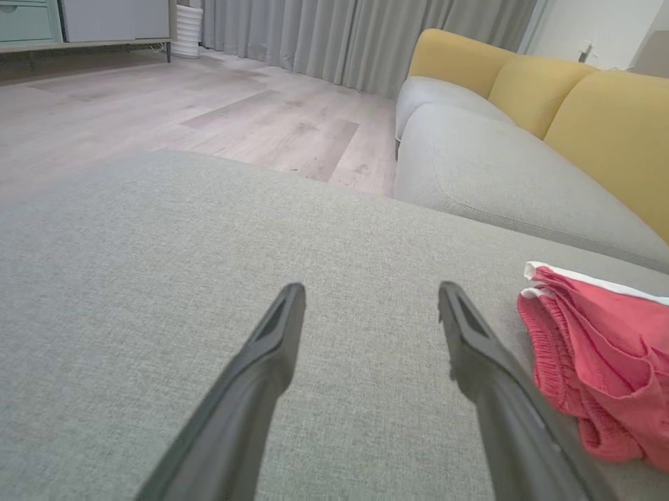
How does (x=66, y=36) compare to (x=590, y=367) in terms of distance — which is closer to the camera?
(x=590, y=367)

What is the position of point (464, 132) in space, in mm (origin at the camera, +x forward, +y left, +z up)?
(987, -384, 351)

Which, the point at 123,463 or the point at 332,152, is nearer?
the point at 123,463

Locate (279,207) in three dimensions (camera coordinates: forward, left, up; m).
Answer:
(0.365, 0.057, 0.044)

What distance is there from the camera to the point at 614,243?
0.589 meters

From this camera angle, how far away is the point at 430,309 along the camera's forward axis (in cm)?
26.1

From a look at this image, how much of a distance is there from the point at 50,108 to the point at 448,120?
1582 mm

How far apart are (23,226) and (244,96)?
2225 millimetres

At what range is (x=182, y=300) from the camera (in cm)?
23.5

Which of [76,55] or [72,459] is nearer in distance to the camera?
[72,459]

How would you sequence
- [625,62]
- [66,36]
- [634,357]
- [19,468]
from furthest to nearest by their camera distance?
1. [66,36]
2. [625,62]
3. [634,357]
4. [19,468]

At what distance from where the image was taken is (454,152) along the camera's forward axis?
809mm

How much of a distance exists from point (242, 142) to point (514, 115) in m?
1.462

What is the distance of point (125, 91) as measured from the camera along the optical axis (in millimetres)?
1856

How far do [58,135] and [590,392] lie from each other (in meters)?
1.654

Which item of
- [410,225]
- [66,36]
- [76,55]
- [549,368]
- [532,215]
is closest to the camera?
[549,368]

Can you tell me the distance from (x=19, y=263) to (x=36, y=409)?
125mm

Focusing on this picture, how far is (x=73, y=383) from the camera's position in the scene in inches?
7.19

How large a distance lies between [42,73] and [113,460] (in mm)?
2403

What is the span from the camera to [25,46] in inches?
63.40

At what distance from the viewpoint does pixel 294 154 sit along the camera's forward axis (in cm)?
157.0

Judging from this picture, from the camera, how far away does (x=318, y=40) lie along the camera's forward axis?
3.355m

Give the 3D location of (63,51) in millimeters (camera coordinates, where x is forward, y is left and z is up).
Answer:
(2187, 1636, 1205)
